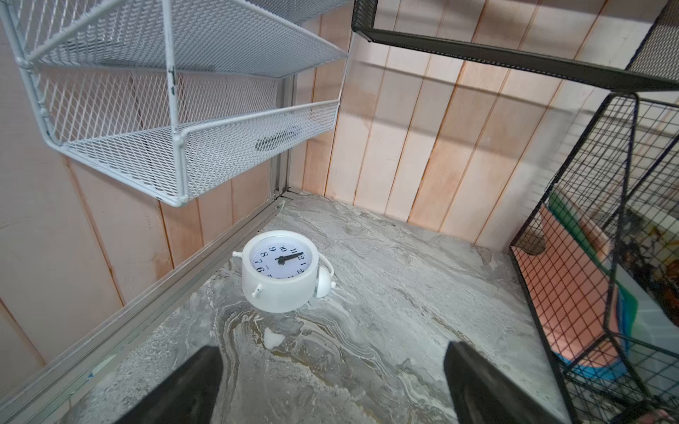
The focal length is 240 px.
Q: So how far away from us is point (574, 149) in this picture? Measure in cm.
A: 34.5 cm.
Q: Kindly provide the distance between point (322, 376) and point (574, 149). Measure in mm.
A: 445 mm.
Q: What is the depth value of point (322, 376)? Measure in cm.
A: 20.9 cm.
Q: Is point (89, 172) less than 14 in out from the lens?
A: Yes.
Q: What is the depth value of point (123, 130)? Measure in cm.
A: 21.4 cm.
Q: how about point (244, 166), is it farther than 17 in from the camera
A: No.
